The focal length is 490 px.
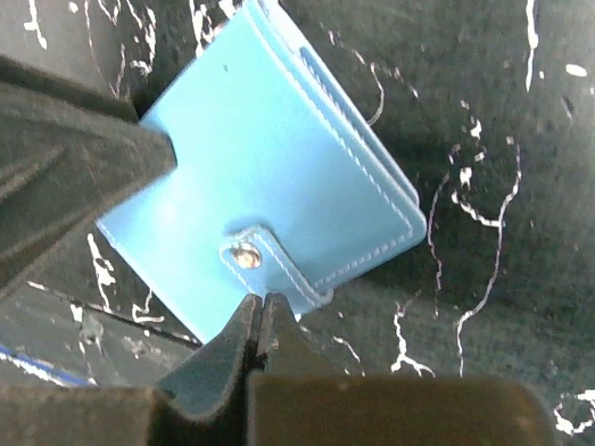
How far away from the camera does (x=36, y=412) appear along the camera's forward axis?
0.031m

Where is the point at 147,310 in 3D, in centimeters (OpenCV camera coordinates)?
(-7.0, 4.1, 22.7)

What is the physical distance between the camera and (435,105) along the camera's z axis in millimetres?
134

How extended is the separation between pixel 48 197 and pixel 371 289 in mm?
105

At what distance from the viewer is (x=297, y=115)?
13.1 cm

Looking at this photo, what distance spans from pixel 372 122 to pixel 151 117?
0.221 feet

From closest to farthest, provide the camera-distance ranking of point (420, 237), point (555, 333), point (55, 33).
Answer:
point (420, 237)
point (555, 333)
point (55, 33)

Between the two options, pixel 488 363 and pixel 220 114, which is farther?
pixel 488 363

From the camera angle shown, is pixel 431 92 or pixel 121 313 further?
pixel 121 313

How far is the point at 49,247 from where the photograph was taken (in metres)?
0.136

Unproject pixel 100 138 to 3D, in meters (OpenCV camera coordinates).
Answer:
(-0.054, -0.023, 0.135)

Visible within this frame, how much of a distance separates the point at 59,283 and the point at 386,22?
0.202 m

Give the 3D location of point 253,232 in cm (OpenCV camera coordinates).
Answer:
(-1.4, 0.3, 15.1)

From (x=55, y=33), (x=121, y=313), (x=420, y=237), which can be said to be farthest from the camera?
(x=121, y=313)

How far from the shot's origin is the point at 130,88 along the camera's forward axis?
0.170 m

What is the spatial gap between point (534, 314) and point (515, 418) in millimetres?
134

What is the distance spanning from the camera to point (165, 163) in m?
0.154

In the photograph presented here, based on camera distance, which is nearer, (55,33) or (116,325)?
(55,33)

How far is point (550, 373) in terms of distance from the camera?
0.520 feet

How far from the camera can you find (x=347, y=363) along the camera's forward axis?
19.3 cm

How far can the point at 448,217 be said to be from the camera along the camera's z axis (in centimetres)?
14.7

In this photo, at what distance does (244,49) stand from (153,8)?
43mm

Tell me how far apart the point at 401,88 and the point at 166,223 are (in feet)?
0.291
